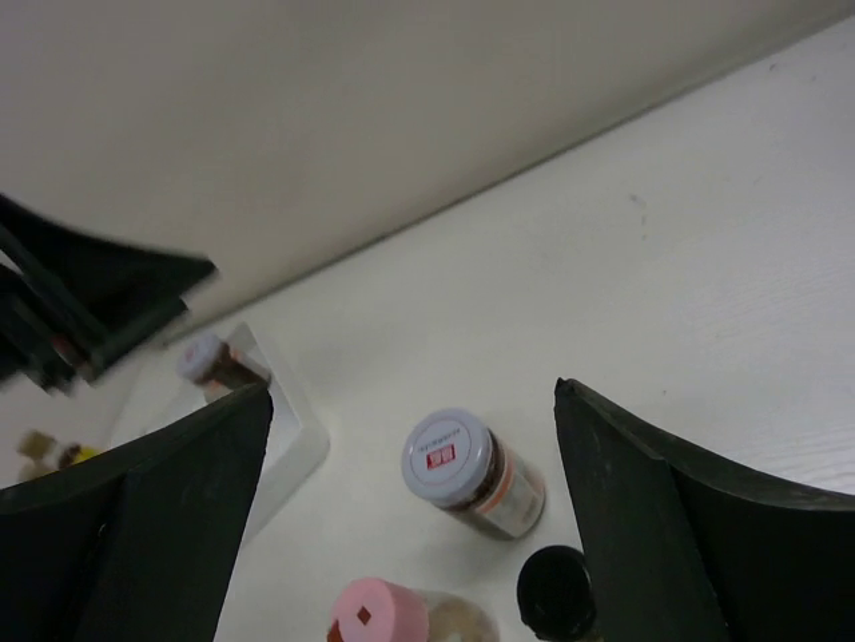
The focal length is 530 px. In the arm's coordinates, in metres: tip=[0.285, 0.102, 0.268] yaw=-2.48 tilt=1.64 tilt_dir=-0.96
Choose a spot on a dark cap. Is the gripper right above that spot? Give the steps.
Dark cap: pixel (557, 589)
Going straight down, the gripper lands at: (666, 615)
Gap right in the image ≈ -0.022 m
Gap up in the image ≈ -0.009 m (measured in the arm's xy plane; from this camera angle, the point appears above the landing spot)
Image right, in the arm's axes = (cos(yaw), sin(yaw)) = (cos(-2.48), sin(-2.48)) = (-0.789, -0.614)
Image up, in the arm's axes = (-sin(yaw), cos(yaw)) = (0.614, -0.789)
Move = gap right × image right + gap up × image up = -0.022 × (-0.789, -0.614) + (-0.009) × (0.614, -0.789) = (0.012, 0.021) m
New position = tip + move = (0.285, 0.102) + (0.012, 0.021) = (0.297, 0.123) m
Length of the move = √(0.012² + 0.021²) = 0.024 m
Lined up (within 0.02 m)? 0.024 ≥ 0.02, so no
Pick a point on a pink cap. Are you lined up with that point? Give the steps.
Pink cap: pixel (381, 613)
Going straight down, the gripper lands at: (666, 615)
Gap right in the image ≈ -0.119 m
Gap up in the image ≈ -0.003 m
Image right, in the arm's axes = (cos(yaw), sin(yaw)) = (cos(-2.48), sin(-2.48)) = (-0.789, -0.614)
Image up, in the arm's axes = (-sin(yaw), cos(yaw)) = (0.614, -0.789)
Move = gap right × image right + gap up × image up = -0.119 × (-0.789, -0.614) + (-0.003) × (0.614, -0.789) = (0.092, 0.075) m
New position = tip + move = (0.285, 0.102) + (0.092, 0.075) = (0.377, 0.177) m
Length of the move = √(0.092² + 0.075²) = 0.119 m
Lined up (within 0.02 m)? 0.119 ≥ 0.02, so no
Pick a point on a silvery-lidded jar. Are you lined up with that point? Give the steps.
Silvery-lidded jar: pixel (468, 471)
Going straight down, the gripper lands at: (666, 615)
Gap right in the image ≈ -0.067 m
Gap up in the image ≈ 0.067 m
Image right, in the arm's axes = (cos(yaw), sin(yaw)) = (cos(-2.48), sin(-2.48)) = (-0.789, -0.614)
Image up, in the arm's axes = (-sin(yaw), cos(yaw)) = (0.614, -0.789)
Move = gap right × image right + gap up × image up = -0.067 × (-0.789, -0.614) + 0.067 × (0.614, -0.789) = (0.094, -0.012) m
New position = tip + move = (0.285, 0.102) + (0.094, -0.012) = (0.379, 0.090) m
Length of the move = √(0.094² + (-0.012)²) = 0.095 m
Lined up (within 0.02 m)? 0.095 ≥ 0.02, so no
